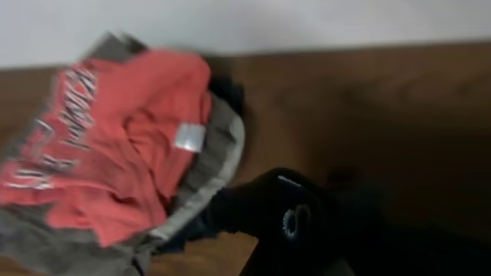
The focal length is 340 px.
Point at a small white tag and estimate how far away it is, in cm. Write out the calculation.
Position in the image: (189, 139)
Endpoints: (176, 134), (203, 139)
Apparent size = sqrt((203 - 176)^2 + (139 - 134)^2) = 27 px
Actual size ≈ 3.3 cm
Distance from the camera = focal length * actual size / apparent size = 340 * 3.3 / 27 = 41.6 cm
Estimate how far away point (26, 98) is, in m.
0.574
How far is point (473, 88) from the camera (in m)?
0.565
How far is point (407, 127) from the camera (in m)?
0.534
